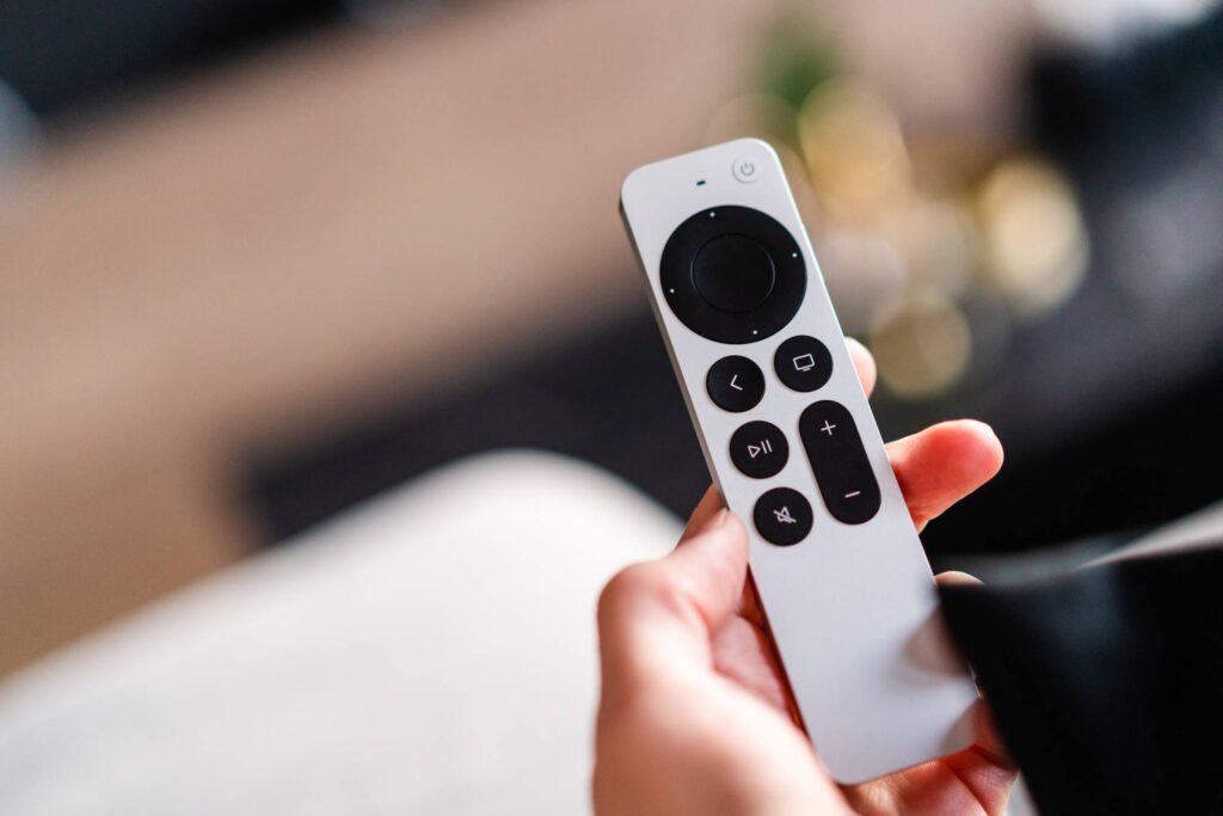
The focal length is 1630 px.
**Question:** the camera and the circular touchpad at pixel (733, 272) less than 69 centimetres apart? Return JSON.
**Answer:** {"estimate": true}

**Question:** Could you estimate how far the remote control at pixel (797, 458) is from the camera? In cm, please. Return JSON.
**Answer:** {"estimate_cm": 33.5}

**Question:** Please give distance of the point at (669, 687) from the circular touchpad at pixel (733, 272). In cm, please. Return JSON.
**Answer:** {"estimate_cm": 9.5}

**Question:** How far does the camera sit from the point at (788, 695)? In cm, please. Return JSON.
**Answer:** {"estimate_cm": 32.7}

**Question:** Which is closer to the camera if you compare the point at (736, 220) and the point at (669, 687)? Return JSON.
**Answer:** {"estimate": "point at (669, 687)"}

